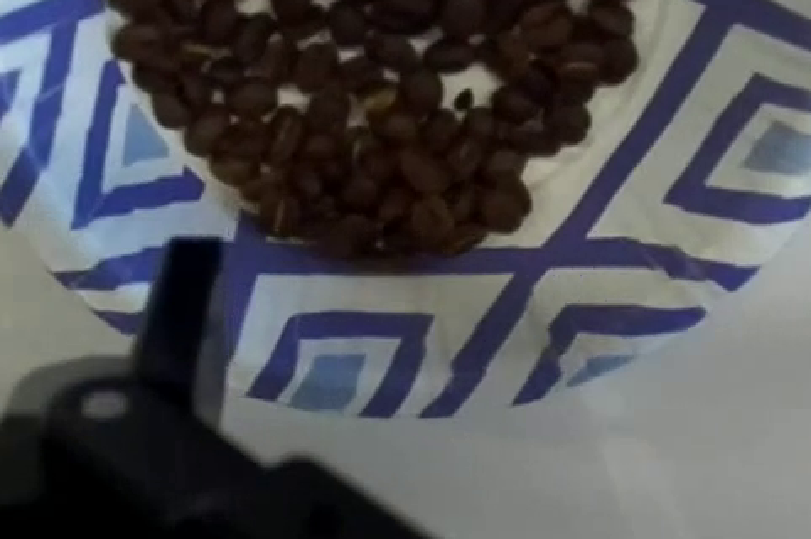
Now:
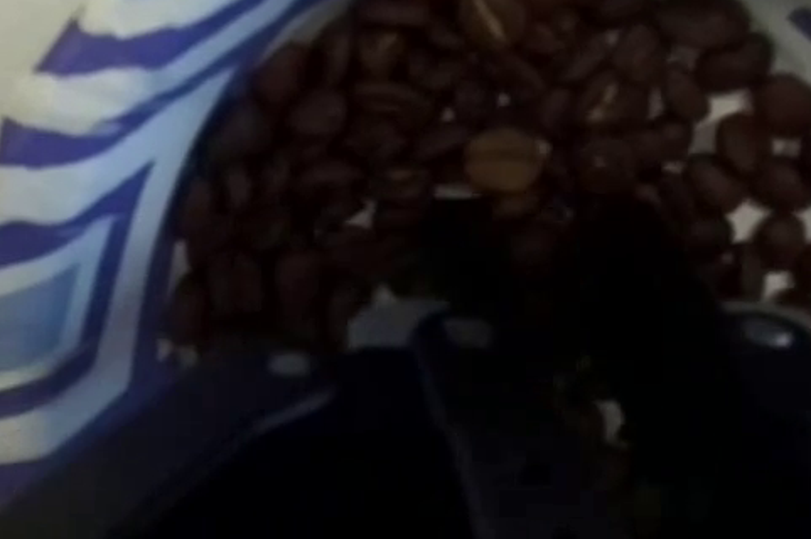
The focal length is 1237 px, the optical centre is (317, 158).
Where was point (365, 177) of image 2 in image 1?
out of view
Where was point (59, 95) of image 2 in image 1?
out of view
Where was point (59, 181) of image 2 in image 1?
out of view
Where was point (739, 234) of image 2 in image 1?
out of view
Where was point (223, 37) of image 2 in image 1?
out of view
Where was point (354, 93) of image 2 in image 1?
out of view
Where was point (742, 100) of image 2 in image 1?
out of view
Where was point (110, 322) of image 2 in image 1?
out of view
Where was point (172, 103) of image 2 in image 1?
out of view
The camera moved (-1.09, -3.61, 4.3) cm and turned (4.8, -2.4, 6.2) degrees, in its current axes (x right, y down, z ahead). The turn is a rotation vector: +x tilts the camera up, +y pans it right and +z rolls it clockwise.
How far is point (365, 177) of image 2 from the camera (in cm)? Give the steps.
Same point in image 1: out of view, so can't triangulate
Depth ≈ 16.7 cm
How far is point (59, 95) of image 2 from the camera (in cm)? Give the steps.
Same point in image 1: out of view, so can't triangulate
Depth ≈ 13.2 cm
